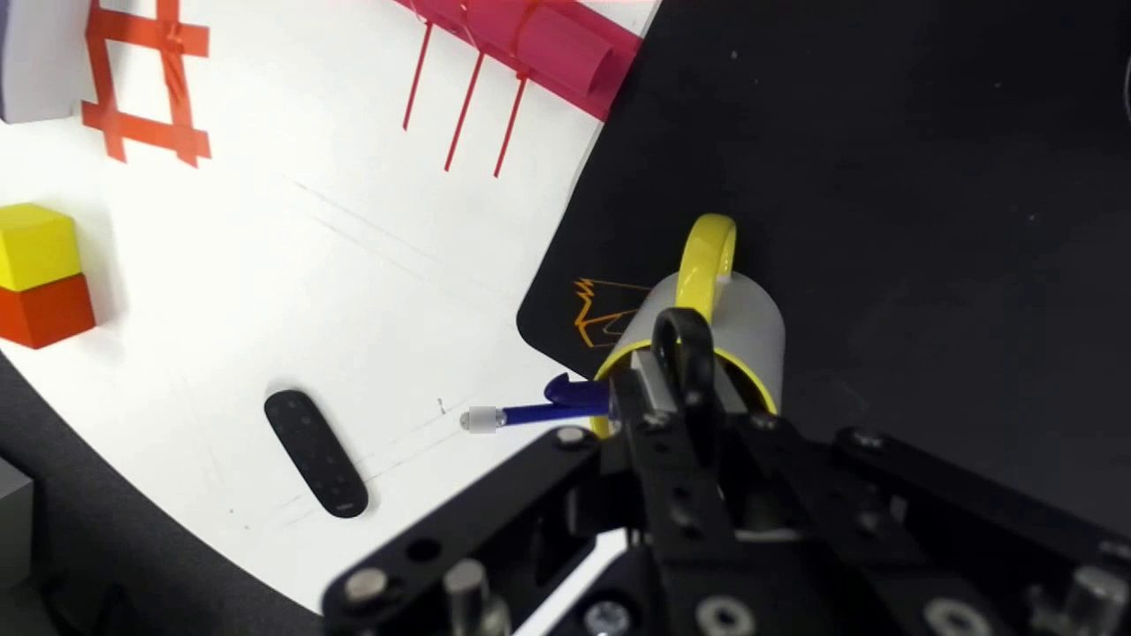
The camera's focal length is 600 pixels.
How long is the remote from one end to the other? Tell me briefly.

Around 11.7 cm, longest side.

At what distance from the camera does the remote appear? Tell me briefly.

47.5 cm or so.

